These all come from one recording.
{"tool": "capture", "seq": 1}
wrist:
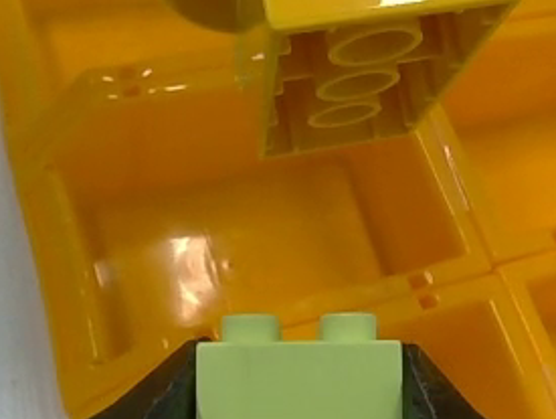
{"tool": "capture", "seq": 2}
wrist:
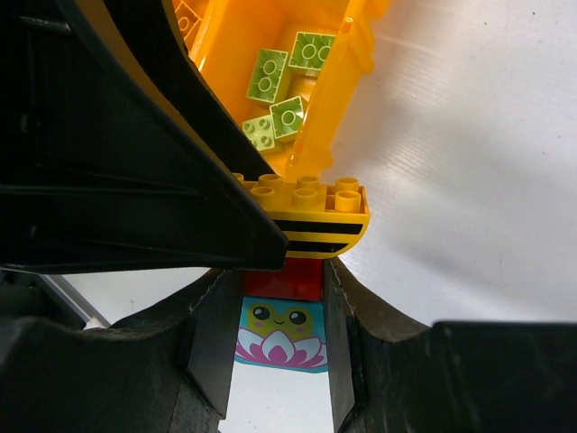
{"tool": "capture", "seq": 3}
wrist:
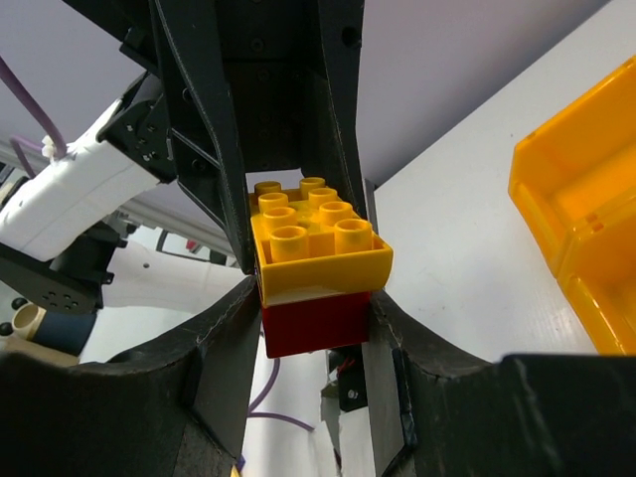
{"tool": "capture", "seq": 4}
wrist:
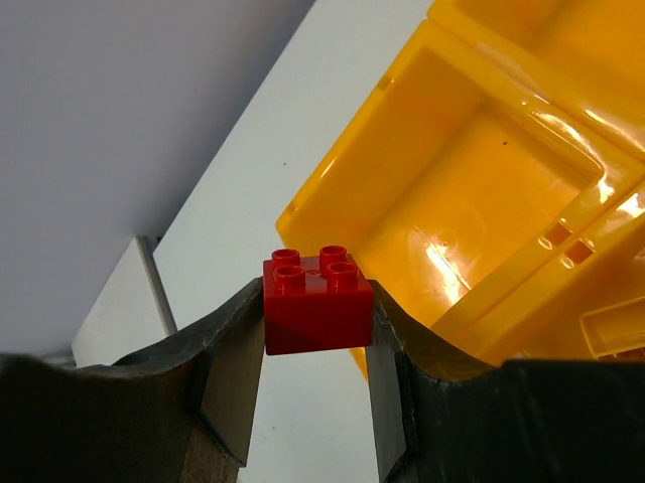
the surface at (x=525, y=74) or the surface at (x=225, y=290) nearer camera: surface at (x=525, y=74)
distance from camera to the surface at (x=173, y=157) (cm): 46
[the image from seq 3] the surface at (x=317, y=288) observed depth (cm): 10
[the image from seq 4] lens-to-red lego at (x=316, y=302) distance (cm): 11
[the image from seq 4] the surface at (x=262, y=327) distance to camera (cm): 13
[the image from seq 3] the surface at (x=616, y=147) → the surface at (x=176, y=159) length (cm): 40
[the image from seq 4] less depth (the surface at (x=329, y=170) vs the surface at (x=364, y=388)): surface at (x=329, y=170)
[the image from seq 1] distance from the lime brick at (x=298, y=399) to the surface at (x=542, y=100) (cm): 36
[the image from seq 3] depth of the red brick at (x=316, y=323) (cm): 11
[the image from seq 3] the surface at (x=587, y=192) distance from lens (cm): 38
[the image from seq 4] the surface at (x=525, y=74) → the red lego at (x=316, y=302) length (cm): 12
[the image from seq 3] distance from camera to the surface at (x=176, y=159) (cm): 17
